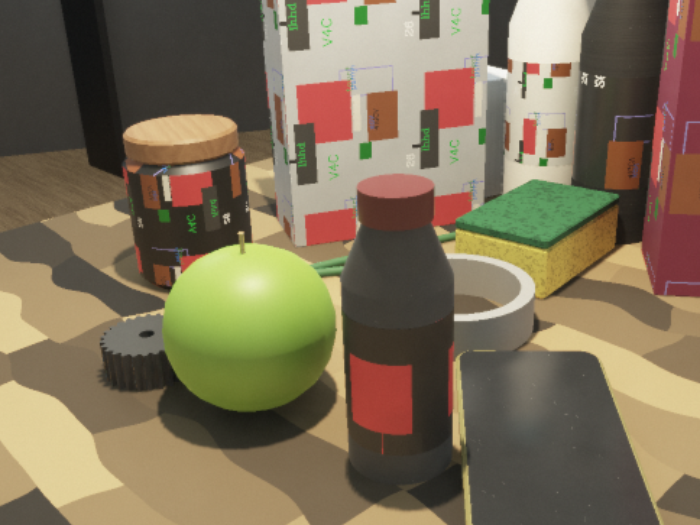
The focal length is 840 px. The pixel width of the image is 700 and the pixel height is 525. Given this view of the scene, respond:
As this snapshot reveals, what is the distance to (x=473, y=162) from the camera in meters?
0.619

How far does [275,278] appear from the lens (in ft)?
1.242

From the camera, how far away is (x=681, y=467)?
35.5 centimetres

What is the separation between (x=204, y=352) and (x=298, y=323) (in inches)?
1.71

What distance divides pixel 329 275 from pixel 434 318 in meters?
0.230

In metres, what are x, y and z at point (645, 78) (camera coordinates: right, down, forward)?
(0.189, -0.117, 0.538)

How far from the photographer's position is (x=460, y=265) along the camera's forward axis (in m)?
0.513

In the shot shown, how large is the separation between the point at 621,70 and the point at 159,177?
11.74 inches

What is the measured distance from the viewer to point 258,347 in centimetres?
36.7

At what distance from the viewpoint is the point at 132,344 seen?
1.420 feet

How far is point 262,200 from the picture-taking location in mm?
703

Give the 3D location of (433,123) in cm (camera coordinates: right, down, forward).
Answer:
(5.9, -9.9, 59.8)

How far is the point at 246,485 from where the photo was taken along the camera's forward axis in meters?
0.356

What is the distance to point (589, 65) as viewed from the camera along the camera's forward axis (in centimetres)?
55.3

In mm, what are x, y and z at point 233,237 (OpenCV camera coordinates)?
(-74, -16, 536)

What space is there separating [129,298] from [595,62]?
0.337 m
